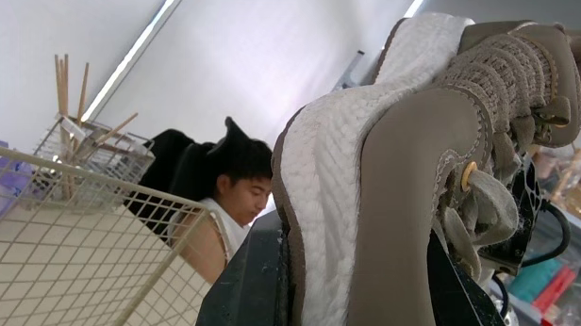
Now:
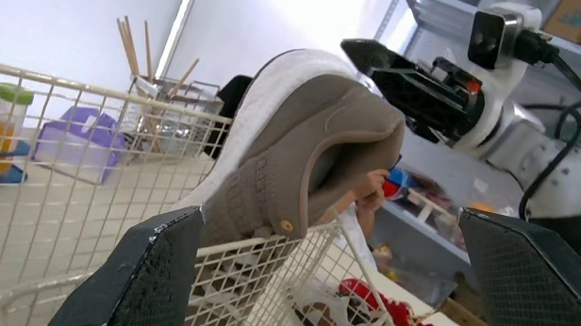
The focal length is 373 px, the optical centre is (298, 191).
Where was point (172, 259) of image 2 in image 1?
on the gripper
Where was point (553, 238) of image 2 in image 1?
on the gripper
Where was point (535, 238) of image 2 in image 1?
on the gripper
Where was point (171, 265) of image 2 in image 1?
on the gripper
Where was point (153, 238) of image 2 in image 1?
on the gripper
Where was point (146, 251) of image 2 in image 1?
on the gripper
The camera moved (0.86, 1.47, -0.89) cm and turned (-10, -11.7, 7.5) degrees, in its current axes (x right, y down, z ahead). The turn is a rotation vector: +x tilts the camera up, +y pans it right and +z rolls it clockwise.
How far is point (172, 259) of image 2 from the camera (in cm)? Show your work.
Same point in image 1: it moves with the camera, so can't triangulate
Depth: about 7.9 cm
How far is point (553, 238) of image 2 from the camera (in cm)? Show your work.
Same point in image 1: it moves with the camera, so can't triangulate
Depth: about 7.3 cm
